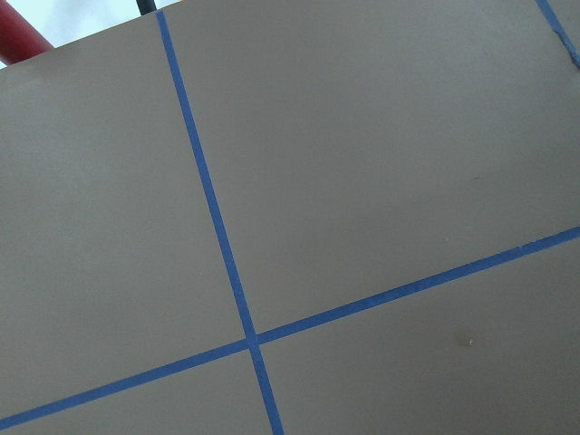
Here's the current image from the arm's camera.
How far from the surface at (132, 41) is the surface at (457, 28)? Around 36.7 centimeters.
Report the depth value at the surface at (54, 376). About 42.0 centimeters from the camera.
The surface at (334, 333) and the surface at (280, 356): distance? My estimate is 5.6 centimeters.
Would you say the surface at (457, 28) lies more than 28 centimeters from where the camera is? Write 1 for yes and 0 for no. 1
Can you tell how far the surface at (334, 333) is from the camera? It's roughly 39.8 centimeters from the lens.
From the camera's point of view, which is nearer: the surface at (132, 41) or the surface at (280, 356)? That's the surface at (280, 356).
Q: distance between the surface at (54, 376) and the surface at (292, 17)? Straight line: 45.7 centimeters.
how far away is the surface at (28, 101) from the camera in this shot Estimated at 49.5 centimeters.
